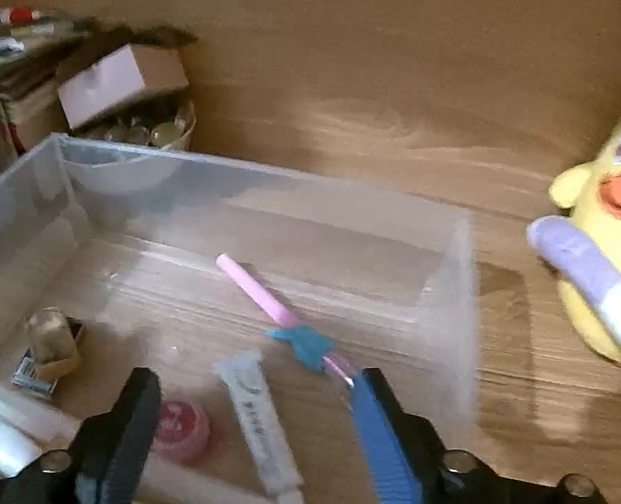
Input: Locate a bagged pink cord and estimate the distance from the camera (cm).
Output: Not in view
Input: How far off is the spot at [337, 69] from the round red jar at [182, 427], in cm?
Output: Roughly 25.5 cm
Input: depth from camera for the spot at [78, 185]
Answer in cm.
Output: Roughly 26.3 cm
Input: Tell me how far into the scene the white tube at [262, 423] sits, measured from the camera. Answer in cm.
Output: Roughly 17.9 cm
